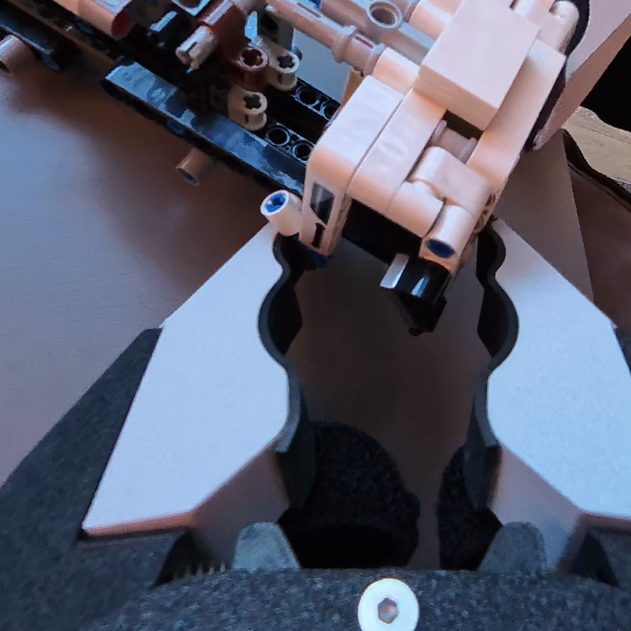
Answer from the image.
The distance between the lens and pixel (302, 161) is 5 in.
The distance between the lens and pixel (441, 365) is 7 in.
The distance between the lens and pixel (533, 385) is 3 in.
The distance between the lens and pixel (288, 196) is 4 in.
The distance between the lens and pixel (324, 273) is 6 in.
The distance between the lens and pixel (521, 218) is 8 in.
